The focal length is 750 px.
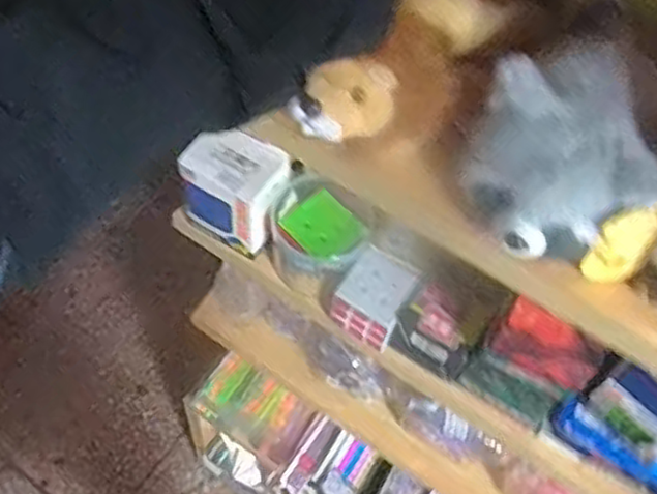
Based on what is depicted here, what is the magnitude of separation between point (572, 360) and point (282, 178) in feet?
0.878

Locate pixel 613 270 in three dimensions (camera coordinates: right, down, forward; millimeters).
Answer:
(159, 13, 433)

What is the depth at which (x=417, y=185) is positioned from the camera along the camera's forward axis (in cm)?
47.2

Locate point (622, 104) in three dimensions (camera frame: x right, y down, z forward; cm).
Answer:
(15.9, -7.8, 41.4)

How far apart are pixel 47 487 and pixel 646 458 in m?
1.172

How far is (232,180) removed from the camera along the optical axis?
60.8 centimetres

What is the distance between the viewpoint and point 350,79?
423 mm

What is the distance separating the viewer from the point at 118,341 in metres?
1.549

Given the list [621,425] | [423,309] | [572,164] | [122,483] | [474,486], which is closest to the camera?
[572,164]

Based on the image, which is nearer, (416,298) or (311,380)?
(416,298)

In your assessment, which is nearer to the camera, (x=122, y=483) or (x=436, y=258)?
(x=436, y=258)

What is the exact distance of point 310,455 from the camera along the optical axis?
1022 millimetres

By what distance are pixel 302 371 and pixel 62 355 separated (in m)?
0.842

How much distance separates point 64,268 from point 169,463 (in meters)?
0.479

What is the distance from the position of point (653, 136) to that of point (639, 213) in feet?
0.150

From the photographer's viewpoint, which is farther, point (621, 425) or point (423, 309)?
point (423, 309)

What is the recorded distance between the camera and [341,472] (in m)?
1.024

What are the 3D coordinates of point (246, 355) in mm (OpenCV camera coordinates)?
(-97, 128, 895)

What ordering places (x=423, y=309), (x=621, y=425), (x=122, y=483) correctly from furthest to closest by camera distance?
1. (x=122, y=483)
2. (x=423, y=309)
3. (x=621, y=425)

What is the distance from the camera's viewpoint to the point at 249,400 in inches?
40.69

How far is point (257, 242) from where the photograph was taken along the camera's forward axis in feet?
2.181

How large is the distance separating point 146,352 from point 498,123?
1.250m

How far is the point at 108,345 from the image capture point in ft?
5.069
